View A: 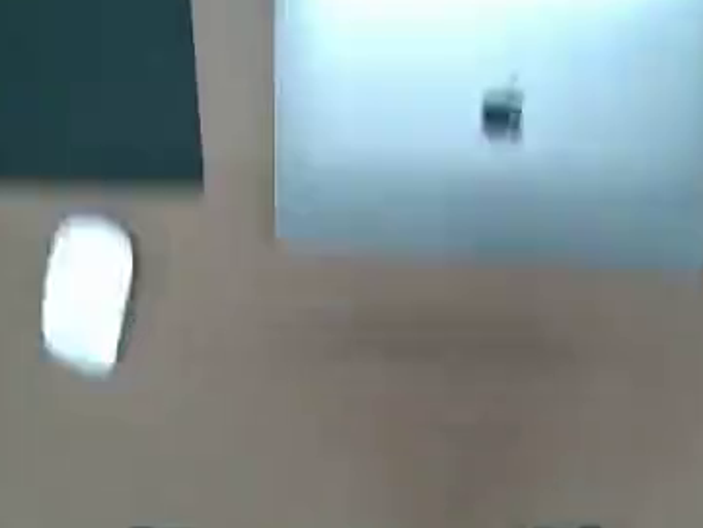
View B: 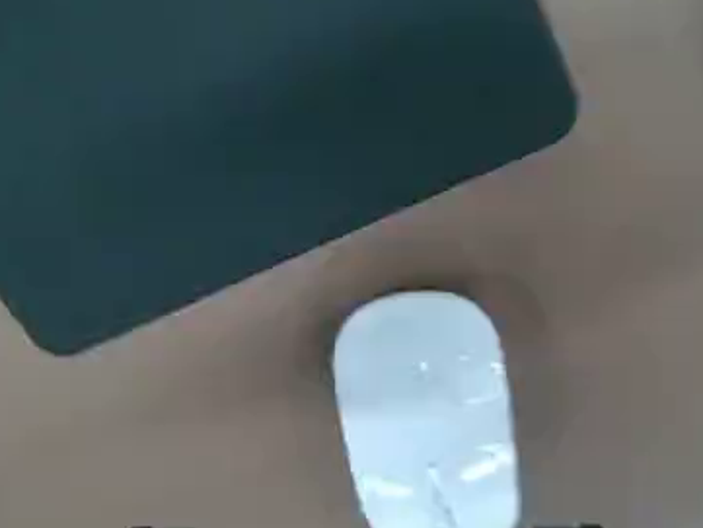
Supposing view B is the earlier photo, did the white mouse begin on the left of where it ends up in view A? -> no
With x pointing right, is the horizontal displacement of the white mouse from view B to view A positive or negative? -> negative
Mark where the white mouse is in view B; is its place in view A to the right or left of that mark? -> left
